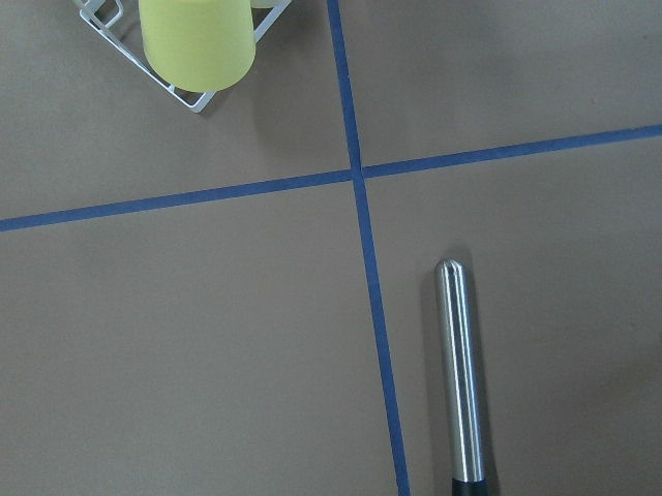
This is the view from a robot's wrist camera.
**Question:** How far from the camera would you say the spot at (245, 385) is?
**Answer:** around 40.2 cm

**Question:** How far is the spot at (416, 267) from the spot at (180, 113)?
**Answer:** around 24.0 cm

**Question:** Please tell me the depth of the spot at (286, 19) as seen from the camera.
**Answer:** around 41.2 cm

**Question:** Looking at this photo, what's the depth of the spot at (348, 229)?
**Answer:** around 40.4 cm

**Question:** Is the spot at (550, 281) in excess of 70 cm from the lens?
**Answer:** nope

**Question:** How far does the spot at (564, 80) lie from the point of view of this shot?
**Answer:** around 40.4 cm

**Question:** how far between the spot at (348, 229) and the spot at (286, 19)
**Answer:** around 18.9 cm

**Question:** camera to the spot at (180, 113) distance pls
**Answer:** around 41.2 cm

